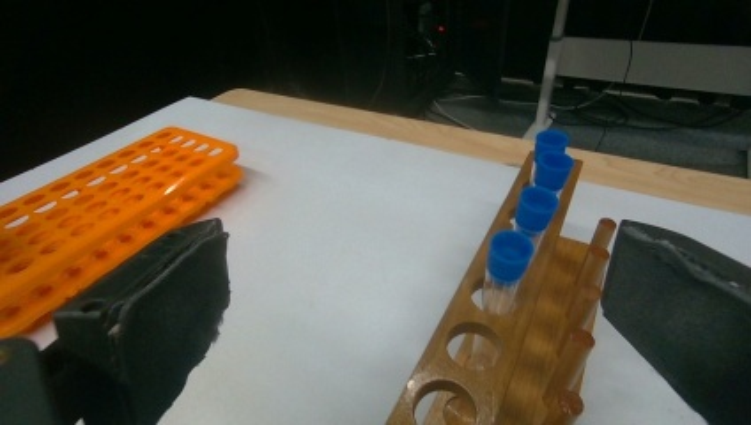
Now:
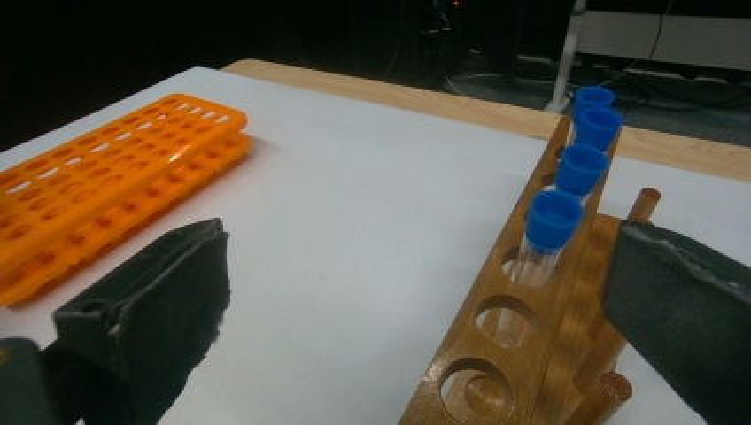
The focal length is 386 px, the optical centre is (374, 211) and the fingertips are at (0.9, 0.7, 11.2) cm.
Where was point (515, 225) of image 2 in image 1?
[483, 257]
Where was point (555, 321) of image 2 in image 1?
[516, 345]
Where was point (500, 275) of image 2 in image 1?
[469, 303]
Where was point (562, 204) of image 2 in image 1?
[516, 242]
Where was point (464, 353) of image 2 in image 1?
[435, 376]
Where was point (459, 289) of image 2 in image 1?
[438, 313]
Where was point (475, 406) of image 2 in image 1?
out of view
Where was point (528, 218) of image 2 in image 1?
[488, 254]
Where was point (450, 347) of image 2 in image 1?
[423, 371]
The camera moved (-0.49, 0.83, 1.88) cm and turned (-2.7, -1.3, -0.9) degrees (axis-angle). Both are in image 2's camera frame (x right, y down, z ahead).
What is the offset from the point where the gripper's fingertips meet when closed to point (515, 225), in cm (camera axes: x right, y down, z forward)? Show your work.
Same point in image 1: (483, 257)
Lens distortion: small
With the camera's turn undone = (483, 257) rotated by (2.7, 1.3, 0.9) degrees = (491, 241)
Disparity in x = 491 - 515 = -24 px
Pixels from centre = 491 - 374 = 117 px
Depth = (focal length * move right - pixels from centre * move ahead) / disparity = (386 * (-0.49) - 117 * 1.88) / (-24) = (-189.14 - 219.96) / (-24) = -409.1 / (-24) = 17.0 cm
Right of the camera = (x - centre x) * depth / focal length = (515 - 374) * 17.0 / 386 = 6.2 cm
Down from the camera = (y - centre y) * depth / focal length = (225 - 211) * 17.0 / 386 = 0.6 cm
Offset = (right, down, depth) - fingertips = (6.2, 0.6, 17.0) - (0.9, 0.7, 11.2) = (5.3, -0.1, 5.8) cm
Would the fingertips close on that exact spot? no
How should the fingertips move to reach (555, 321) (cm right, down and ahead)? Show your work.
Same point in image 1: (516, 345)
Lens distortion: small
With the camera's turn undone = (516, 345) rotated by (2.7, 1.3, 0.9) degrees = (522, 328)
Disparity in x = 522 - 555 = -33 px
Pixels from centre = 522 - 374 = 148 px
Depth = (focal length * move right - pixels from centre * move ahead) / disparity = (386 * (-0.49) - 148 * 1.88) / (-33) = (-189.14 - 278.24) / (-33) = -467.38 / (-33) = 14.2 cm
Right of the camera = (x - centre x) * depth / focal length = (555 - 374) * 14.2 / 386 = 6.7 cm
Down from the camera = (y - centre y) * depth / focal length = (321 - 211) * 14.2 / 386 = 4.0 cm
Offset = (right, down, depth) - fingertips = (6.7, 4.0, 14.2) - (0.9, 0.7, 11.2) = (5.8, 3.3, 3.0) cm
Would the fingertips close on that exact spot? no
